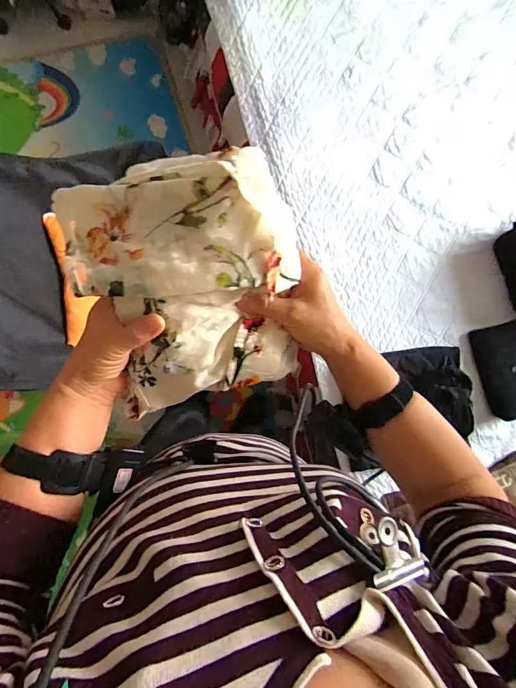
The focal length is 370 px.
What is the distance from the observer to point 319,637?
18.1 centimetres

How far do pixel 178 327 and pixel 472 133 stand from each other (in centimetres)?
106.1

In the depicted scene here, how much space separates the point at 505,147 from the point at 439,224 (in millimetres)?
300

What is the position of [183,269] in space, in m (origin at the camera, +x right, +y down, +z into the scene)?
(-0.061, -0.061, 0.303)

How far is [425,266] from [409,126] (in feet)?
1.221

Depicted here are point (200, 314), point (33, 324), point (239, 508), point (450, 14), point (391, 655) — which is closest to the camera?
point (391, 655)

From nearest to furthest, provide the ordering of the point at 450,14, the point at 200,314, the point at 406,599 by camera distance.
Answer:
the point at 406,599
the point at 200,314
the point at 450,14

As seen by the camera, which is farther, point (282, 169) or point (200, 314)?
point (282, 169)

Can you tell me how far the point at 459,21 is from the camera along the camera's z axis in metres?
0.965

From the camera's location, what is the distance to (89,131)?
1.334 meters

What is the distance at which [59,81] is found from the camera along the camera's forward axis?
1.361 meters

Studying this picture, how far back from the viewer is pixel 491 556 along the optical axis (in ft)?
0.878

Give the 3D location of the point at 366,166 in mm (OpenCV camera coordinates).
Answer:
(282, -461, 939)

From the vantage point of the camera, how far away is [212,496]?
0.297 metres

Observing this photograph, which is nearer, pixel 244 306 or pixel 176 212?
pixel 176 212

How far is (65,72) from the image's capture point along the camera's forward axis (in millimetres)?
1369

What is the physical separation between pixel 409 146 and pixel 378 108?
127 mm

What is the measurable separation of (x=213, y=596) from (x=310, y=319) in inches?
9.23

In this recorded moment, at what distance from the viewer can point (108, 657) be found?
0.600 ft

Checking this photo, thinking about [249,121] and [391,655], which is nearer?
[391,655]

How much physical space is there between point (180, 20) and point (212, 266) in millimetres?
1137

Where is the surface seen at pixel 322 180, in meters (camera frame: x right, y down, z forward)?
(0.164, -0.416, 0.925)

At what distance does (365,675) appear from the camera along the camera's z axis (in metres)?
0.177
